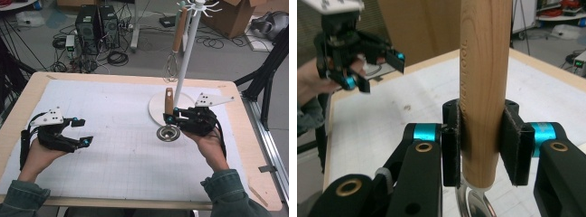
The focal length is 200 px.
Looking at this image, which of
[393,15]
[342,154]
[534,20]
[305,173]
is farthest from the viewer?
[534,20]

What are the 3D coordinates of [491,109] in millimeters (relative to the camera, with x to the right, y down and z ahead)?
(23, 1, 87)

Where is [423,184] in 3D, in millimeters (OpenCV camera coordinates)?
(-5, 20, 53)

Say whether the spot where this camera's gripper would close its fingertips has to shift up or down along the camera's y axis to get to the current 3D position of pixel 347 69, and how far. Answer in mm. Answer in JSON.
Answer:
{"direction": "up", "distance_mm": 67}

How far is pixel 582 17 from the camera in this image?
7.389 ft

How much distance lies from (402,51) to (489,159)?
6.398 ft

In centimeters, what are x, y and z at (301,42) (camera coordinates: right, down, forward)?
(-153.7, -72.6, 230.2)

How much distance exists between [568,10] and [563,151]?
9.704 feet

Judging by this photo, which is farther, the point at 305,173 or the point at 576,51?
the point at 576,51

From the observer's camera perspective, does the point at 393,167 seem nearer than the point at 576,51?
Yes

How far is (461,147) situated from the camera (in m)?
0.10

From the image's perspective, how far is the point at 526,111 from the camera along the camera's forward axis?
0.37 m

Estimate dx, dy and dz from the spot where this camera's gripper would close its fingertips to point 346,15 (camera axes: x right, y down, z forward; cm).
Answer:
(-16.5, -15.1, 20.3)

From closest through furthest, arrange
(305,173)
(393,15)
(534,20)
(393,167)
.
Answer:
(393,167), (305,173), (393,15), (534,20)

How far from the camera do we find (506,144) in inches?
3.39

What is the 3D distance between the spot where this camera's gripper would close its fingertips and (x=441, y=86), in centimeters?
41.2

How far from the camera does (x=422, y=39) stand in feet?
6.27

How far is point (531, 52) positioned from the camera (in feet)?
6.60

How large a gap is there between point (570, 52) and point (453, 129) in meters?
2.26

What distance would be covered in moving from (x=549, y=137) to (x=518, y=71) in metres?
0.47

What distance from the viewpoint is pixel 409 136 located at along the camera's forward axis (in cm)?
8.2

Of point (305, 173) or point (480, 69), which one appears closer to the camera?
point (480, 69)

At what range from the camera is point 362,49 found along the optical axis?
1.160 ft

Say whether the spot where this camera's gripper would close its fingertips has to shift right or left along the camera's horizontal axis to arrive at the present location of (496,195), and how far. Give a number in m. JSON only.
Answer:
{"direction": "right", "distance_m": 0.055}

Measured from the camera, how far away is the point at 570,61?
1706 mm

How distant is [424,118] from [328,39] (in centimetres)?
21.7

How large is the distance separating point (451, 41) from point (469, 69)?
80.31 inches
